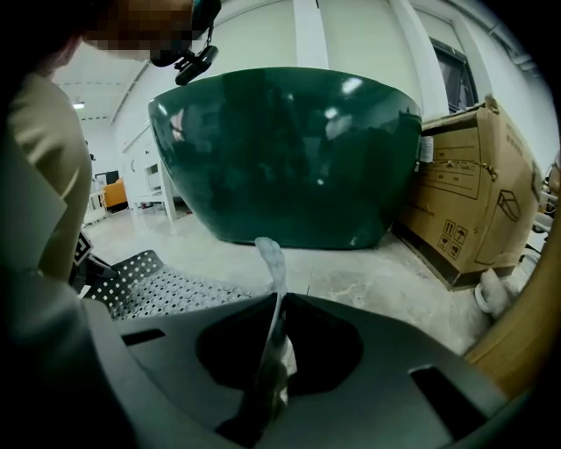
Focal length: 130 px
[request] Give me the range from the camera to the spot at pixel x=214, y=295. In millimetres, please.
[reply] About 272 mm
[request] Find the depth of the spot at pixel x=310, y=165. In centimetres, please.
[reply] About 29.1 cm
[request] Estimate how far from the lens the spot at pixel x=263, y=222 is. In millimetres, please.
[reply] About 417 mm
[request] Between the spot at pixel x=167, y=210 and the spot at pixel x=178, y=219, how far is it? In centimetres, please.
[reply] About 10.3 cm
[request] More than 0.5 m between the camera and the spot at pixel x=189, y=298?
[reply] No
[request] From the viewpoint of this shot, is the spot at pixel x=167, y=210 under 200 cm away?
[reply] Yes
